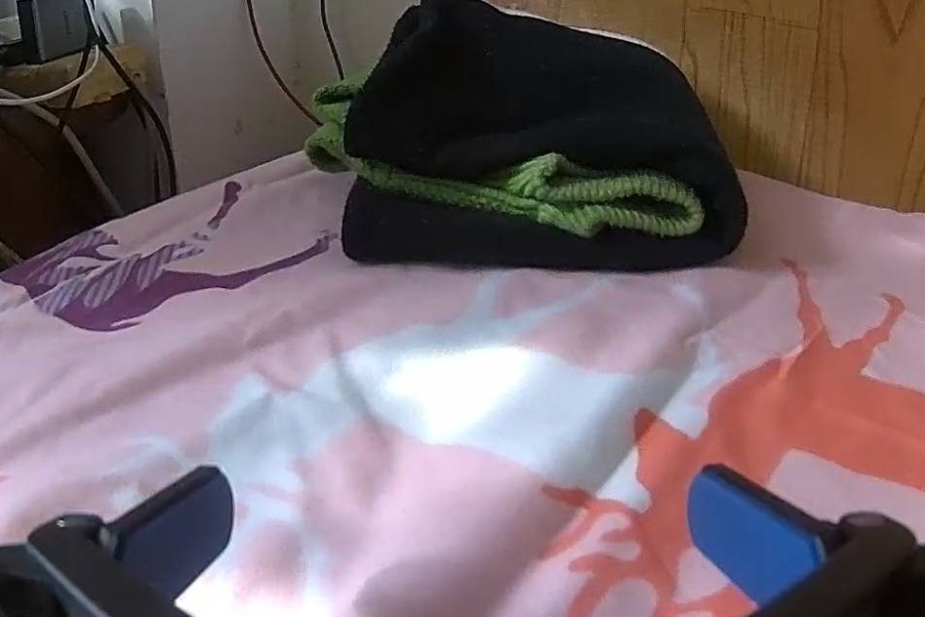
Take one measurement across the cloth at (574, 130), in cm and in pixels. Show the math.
True size ≈ 16.8 cm
Edge pixels: (341, 123), (715, 135)
Size in pixels = √((715 - 341)² + (135 - 123)²) = 374 px
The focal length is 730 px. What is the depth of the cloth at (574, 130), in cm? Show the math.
Depth = focal length · true size / size in pixels = 730 · 16.8 / 374 = 32.8 cm
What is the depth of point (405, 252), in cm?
29.8
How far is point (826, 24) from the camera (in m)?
0.38
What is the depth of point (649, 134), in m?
0.30
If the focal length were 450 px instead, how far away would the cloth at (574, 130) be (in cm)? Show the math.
Depth = focal length · true size / size in pixels = 450 · 16.8 / 374 = 20.2 cm
